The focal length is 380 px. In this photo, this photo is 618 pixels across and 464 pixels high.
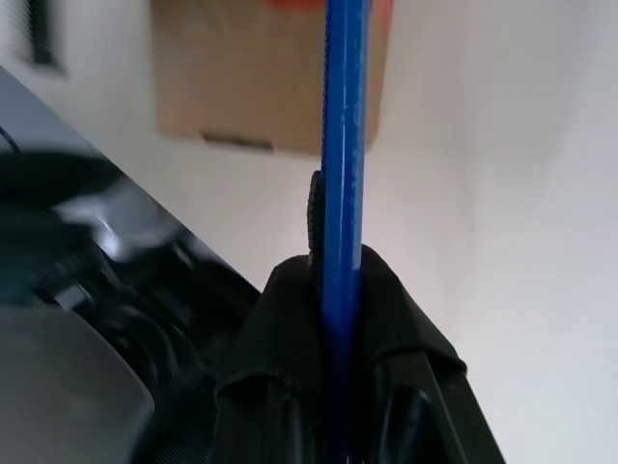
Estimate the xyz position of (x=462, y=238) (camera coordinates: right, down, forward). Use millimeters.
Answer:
(82, 4, 198)

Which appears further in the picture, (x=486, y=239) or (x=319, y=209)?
(x=486, y=239)

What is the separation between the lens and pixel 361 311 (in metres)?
0.066

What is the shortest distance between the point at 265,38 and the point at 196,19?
0.092ft

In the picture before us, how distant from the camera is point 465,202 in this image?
0.193 meters

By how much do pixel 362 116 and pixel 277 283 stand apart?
34 mm

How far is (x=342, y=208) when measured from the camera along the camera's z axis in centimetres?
6.4

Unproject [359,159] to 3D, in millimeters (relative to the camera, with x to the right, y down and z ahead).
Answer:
(9, -12, 66)

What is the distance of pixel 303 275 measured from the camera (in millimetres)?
75

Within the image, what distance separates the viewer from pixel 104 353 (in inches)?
10.80

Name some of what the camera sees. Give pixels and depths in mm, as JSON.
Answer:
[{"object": "cutter", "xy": [344, 145], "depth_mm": 64}, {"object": "box", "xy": [253, 91], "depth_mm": 146}]

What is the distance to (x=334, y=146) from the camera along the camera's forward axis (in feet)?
0.213

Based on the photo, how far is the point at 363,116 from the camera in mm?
65

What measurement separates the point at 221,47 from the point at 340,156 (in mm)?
105

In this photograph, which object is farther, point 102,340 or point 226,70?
point 102,340

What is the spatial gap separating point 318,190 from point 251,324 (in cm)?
2.6

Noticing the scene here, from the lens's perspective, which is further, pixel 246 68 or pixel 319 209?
pixel 246 68

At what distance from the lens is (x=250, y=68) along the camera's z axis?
0.473 ft
